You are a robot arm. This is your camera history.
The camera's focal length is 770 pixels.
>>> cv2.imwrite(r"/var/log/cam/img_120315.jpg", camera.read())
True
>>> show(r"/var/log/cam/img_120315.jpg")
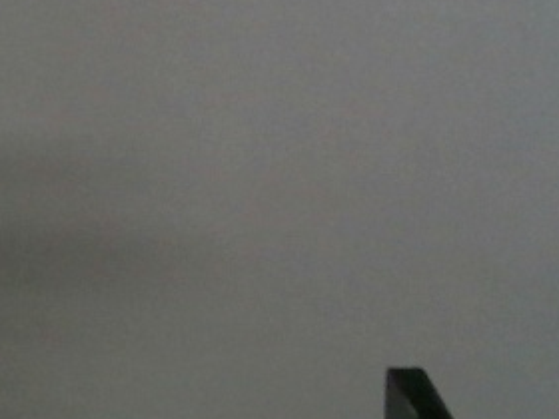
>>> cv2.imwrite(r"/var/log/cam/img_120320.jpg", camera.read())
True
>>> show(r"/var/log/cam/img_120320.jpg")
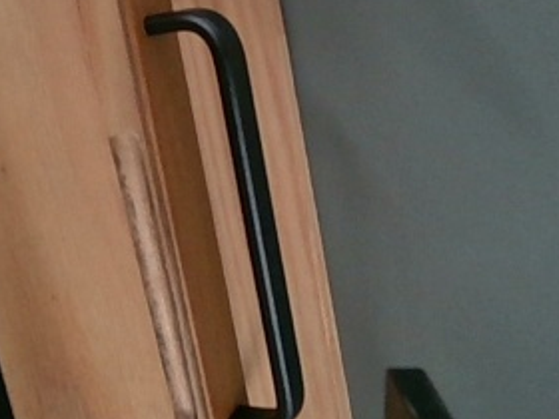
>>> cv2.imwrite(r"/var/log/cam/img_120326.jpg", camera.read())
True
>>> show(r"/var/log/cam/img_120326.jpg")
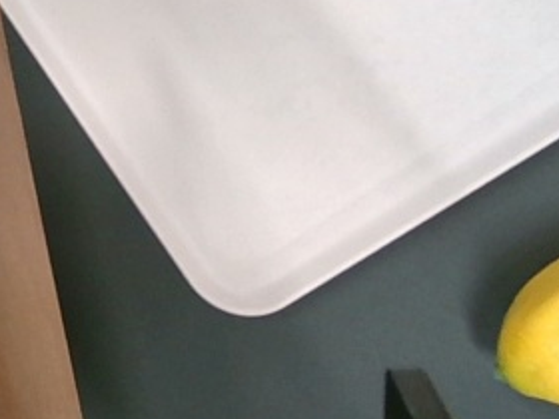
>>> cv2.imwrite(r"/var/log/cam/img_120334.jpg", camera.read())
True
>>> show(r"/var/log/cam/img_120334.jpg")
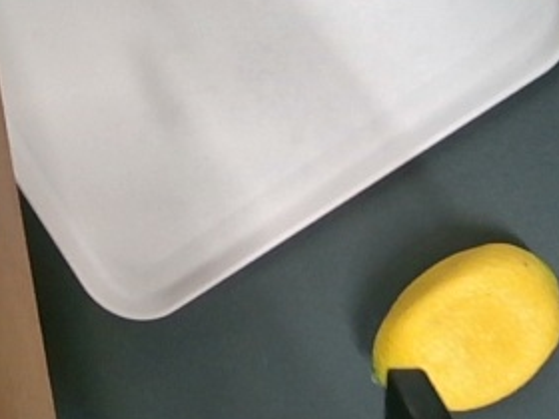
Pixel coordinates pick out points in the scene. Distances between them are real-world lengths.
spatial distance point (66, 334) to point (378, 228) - 17 centimeters
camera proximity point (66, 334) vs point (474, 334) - point (474, 334)
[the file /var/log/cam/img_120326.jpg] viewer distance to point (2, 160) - 21 centimeters
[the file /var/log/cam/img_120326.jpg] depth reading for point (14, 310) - 20 centimeters
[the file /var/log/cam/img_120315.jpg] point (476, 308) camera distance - 66 centimeters
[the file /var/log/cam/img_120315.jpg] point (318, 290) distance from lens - 64 centimeters
